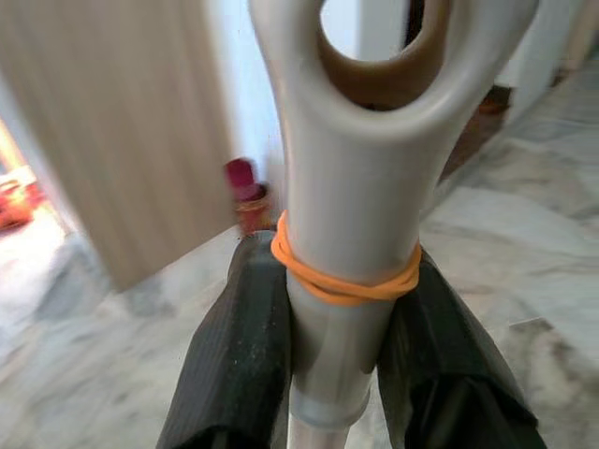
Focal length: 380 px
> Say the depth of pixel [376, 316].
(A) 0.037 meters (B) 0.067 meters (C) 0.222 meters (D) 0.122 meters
B
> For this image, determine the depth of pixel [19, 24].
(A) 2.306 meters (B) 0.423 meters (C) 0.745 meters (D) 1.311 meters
C
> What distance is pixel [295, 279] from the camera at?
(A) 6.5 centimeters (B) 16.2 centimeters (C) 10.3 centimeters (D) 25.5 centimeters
A
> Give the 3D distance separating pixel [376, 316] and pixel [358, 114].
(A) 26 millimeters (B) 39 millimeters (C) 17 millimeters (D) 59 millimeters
B
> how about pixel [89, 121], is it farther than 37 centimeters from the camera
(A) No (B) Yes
B
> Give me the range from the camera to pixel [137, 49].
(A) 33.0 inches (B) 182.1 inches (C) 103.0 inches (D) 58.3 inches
A
